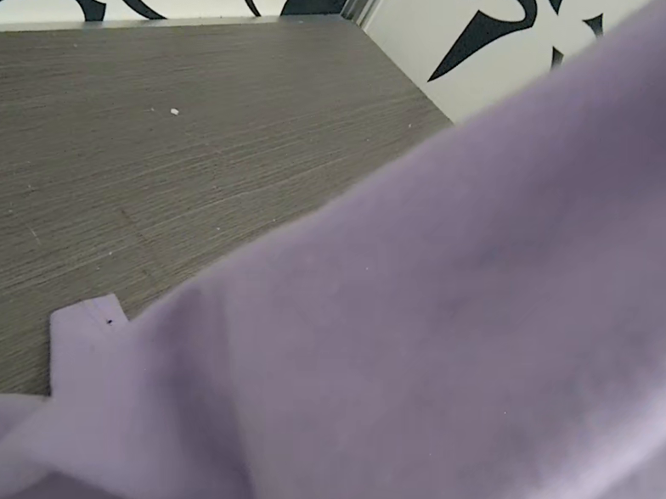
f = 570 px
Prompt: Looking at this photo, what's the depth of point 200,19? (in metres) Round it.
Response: ~0.62 m

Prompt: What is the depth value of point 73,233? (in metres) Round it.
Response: ~0.35 m

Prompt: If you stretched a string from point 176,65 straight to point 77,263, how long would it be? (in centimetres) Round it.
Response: ~25 cm

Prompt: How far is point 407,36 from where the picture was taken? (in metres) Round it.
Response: ~0.83 m

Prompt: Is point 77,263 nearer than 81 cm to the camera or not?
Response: yes

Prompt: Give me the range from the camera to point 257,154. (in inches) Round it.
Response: ~20 in

